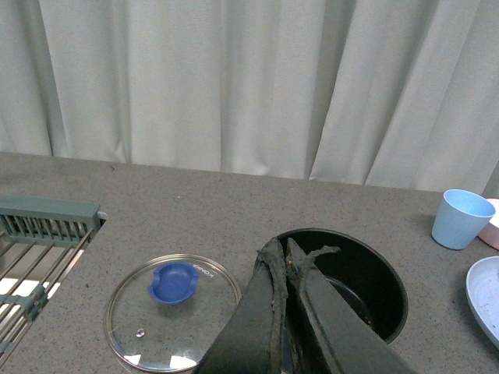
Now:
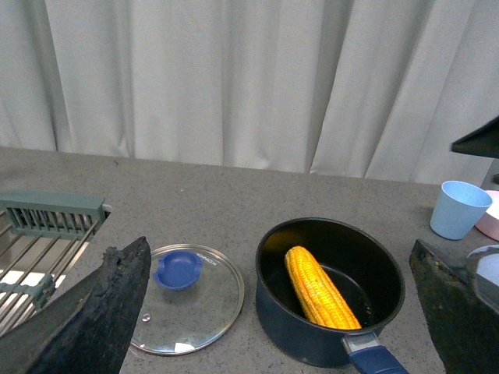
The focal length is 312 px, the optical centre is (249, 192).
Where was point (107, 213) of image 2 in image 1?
[103, 220]
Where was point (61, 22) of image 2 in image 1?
[56, 25]
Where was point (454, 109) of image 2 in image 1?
[456, 116]
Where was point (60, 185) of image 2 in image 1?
[55, 191]
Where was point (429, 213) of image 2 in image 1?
[431, 222]
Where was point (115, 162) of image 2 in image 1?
[111, 168]
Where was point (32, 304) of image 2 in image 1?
[23, 316]
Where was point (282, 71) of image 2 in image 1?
[282, 76]
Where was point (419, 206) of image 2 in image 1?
[421, 214]
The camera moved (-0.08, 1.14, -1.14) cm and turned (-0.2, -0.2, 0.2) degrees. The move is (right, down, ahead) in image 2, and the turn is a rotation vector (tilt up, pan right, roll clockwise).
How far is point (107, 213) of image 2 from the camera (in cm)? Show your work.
Match in image 1: (103, 220)
Lens distortion: small
With the camera's turn undone = (103, 220) rotated by (0.2, 0.2, -0.2) degrees = (104, 219)
Parallax in y = 219 - 213 = 6 px, too small to triangulate
Estimated depth ≈ 58.0 cm
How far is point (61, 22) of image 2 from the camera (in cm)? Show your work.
Match in image 1: (56, 25)
Lens distortion: small
With the camera's turn undone = (56, 25) rotated by (0.2, 0.2, -0.2) degrees = (57, 25)
Parallax in x = 57 - 61 = -4 px, too small to triangulate
Estimated depth ≈ 55.5 cm
